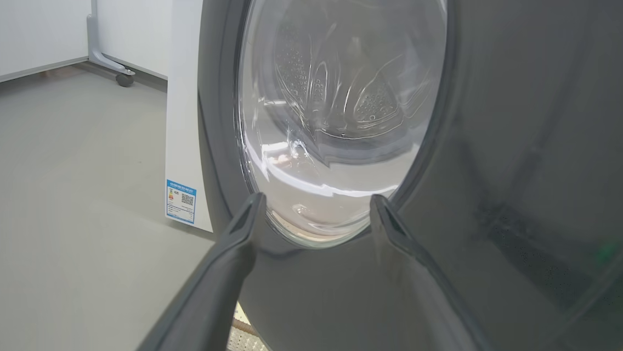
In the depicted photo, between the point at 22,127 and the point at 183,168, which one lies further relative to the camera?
the point at 22,127

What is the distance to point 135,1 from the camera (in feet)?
3.042

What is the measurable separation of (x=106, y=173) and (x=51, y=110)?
0.373m

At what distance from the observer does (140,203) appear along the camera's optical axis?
660 mm

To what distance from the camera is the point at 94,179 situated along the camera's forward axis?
26.38 inches

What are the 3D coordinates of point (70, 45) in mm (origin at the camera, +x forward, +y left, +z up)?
(926, 866, 464)

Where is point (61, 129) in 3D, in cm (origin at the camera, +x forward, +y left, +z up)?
(77.5, 73.4, 13.5)

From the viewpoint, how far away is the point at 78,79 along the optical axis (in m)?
1.021

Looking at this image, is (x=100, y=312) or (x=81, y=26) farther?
(x=81, y=26)

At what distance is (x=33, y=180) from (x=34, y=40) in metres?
0.529

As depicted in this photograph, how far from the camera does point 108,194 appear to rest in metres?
0.653

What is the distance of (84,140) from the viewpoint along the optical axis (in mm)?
770

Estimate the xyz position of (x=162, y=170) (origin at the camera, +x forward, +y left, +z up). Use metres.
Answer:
(0.769, 0.424, 0.015)

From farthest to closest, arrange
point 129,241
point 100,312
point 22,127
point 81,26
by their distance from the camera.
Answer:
point 81,26, point 22,127, point 129,241, point 100,312

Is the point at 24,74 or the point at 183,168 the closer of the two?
the point at 183,168

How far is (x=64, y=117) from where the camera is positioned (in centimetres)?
81.8

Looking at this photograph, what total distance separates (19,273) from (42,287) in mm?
52

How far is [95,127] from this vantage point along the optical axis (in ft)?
2.716

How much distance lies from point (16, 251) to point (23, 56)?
69.2 centimetres

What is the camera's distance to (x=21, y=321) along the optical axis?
41.3 centimetres

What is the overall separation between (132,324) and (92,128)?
25.59 inches

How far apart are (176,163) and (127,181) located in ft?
0.888

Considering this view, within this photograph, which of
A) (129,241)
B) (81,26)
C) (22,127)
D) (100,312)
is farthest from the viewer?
(81,26)
